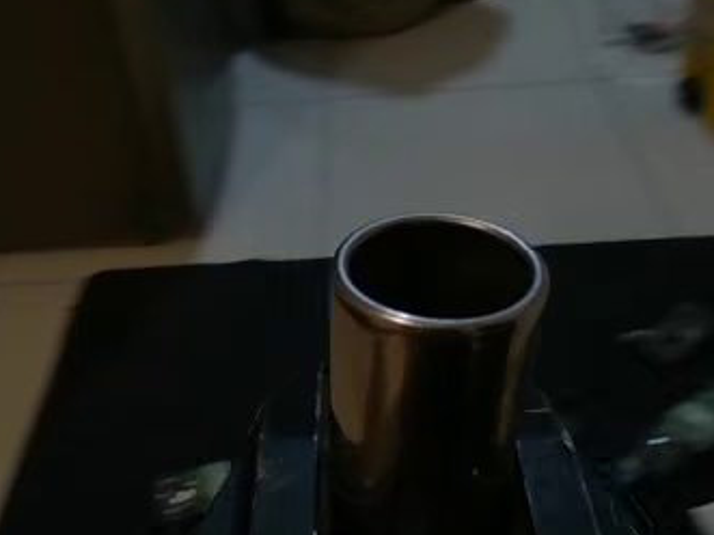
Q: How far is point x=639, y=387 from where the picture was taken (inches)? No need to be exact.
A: 36 in
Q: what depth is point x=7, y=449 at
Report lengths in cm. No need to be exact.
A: 92 cm
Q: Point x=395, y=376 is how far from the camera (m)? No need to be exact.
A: 0.07 m
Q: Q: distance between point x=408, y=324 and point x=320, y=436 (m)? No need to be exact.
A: 0.02 m
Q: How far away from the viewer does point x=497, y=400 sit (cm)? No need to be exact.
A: 7 cm
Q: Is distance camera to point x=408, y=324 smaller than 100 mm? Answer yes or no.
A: Yes
